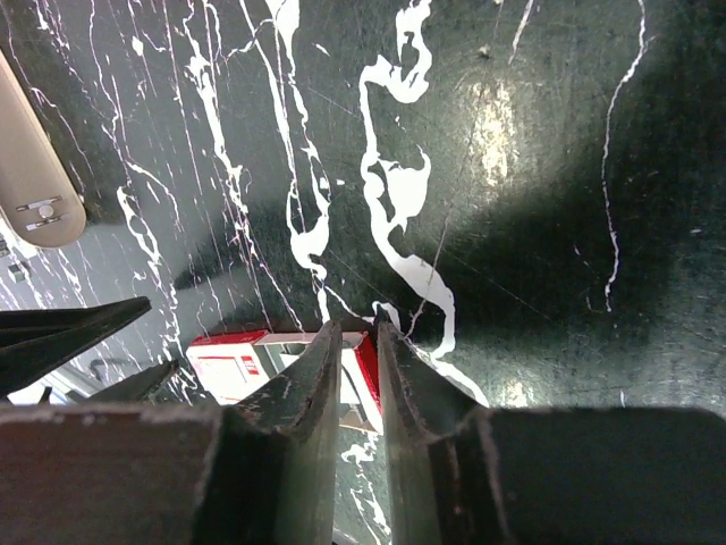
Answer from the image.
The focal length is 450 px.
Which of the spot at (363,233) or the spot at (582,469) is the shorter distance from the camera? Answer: The spot at (582,469)
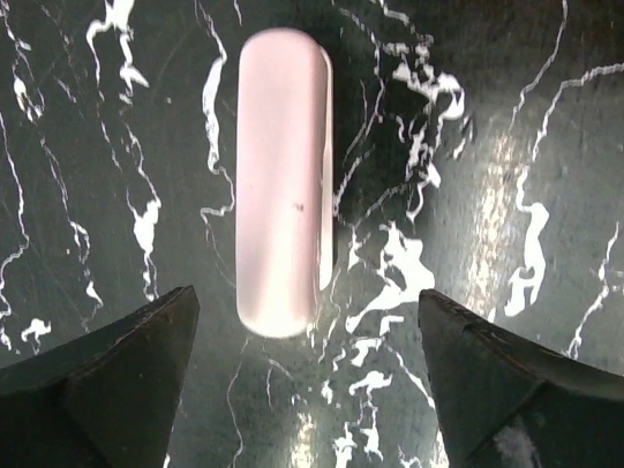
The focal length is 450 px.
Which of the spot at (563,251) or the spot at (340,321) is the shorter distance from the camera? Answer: The spot at (563,251)
